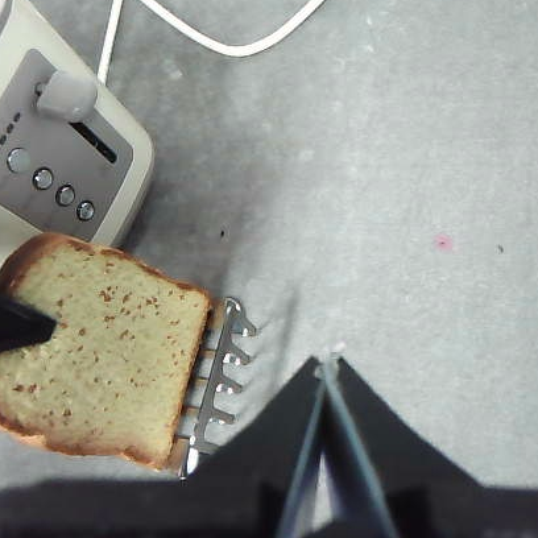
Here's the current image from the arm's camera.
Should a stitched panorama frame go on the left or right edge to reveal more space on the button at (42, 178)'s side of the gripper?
left

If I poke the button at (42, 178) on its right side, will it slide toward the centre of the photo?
no

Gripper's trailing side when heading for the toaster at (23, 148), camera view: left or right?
right

